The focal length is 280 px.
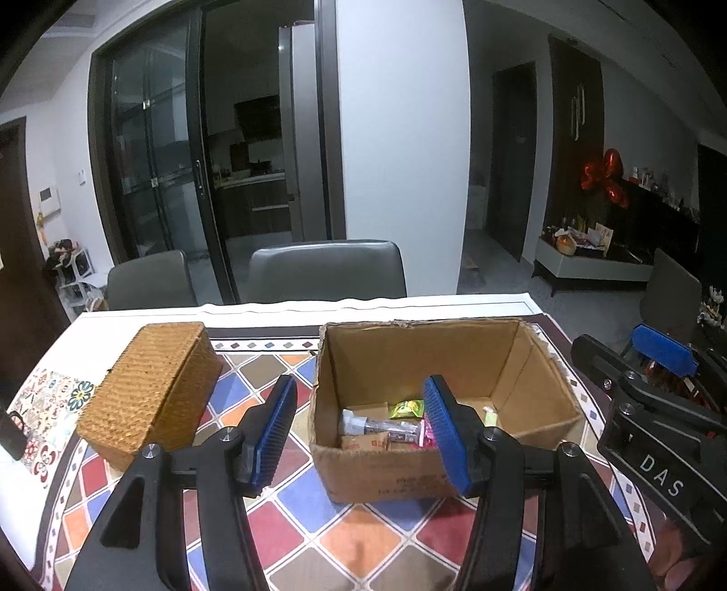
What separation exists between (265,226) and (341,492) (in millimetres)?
3350

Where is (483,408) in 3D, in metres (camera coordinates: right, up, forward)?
(0.169, -0.137, 0.339)

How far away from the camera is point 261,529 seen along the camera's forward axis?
0.23 meters

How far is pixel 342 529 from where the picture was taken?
0.766 ft

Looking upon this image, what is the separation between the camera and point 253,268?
2.061ft

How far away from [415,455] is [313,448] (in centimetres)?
7.2

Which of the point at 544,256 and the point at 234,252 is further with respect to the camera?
the point at 234,252

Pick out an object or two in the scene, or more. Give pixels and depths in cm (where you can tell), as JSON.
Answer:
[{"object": "cloth", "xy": [364, 541], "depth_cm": 22.0}, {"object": "tan packet", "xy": [366, 443], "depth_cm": 28.7}, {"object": "green packet", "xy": [408, 408], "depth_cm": 33.8}, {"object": "box", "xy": [436, 468]}, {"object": "basket", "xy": [150, 387], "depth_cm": 28.7}]

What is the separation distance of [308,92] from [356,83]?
27.9 cm

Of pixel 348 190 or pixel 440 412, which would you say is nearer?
pixel 440 412

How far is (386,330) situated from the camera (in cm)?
29.4

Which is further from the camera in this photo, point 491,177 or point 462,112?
point 491,177

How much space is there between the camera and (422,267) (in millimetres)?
1416

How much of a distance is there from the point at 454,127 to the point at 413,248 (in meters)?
0.64

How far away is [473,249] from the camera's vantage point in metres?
2.75

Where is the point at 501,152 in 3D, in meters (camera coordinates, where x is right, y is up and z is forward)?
(1.639, 1.812, 2.566)

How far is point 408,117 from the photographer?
1.00 metres

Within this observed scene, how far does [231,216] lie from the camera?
305.2 centimetres
